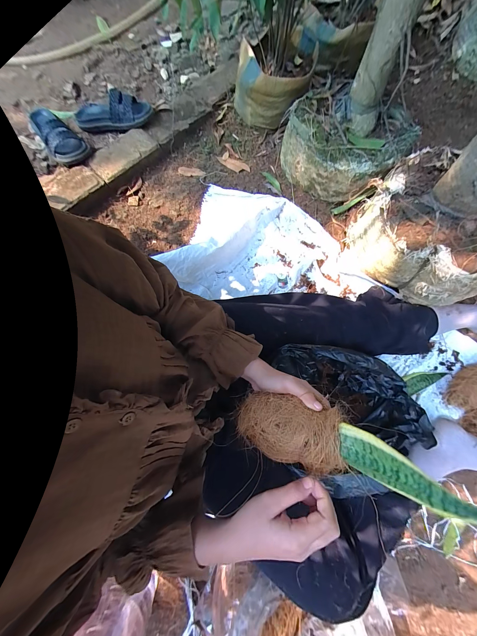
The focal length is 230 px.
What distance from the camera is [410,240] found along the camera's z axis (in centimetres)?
47.8

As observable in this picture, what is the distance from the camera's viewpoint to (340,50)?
2.467ft

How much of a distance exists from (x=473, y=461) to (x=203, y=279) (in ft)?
2.52

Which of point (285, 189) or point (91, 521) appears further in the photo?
point (285, 189)

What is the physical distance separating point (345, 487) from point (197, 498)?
0.29m

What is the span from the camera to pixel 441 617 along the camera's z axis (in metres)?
0.50

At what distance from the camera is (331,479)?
44.0cm

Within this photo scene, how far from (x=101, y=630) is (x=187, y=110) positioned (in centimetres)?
121.0

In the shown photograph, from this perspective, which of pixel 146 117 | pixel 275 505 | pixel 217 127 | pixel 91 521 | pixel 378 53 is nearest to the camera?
pixel 91 521

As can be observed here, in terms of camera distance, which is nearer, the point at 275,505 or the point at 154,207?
the point at 275,505

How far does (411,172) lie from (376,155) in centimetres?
10.8

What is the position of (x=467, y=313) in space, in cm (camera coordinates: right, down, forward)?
(56.6, -1.2, 57.6)

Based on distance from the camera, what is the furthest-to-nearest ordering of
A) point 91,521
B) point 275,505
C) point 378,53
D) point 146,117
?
point 146,117, point 378,53, point 275,505, point 91,521

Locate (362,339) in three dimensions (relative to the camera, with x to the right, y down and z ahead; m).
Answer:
(0.273, 0.046, 0.513)

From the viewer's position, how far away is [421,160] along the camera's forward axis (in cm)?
51.4

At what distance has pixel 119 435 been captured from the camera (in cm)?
24.1

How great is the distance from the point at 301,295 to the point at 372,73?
1.660 ft

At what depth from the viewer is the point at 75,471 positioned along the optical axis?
206 mm

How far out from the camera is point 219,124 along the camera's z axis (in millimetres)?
790

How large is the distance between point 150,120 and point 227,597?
1180 mm

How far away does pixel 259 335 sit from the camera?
47.6cm

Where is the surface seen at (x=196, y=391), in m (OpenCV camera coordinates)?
(-0.064, 0.113, 0.358)
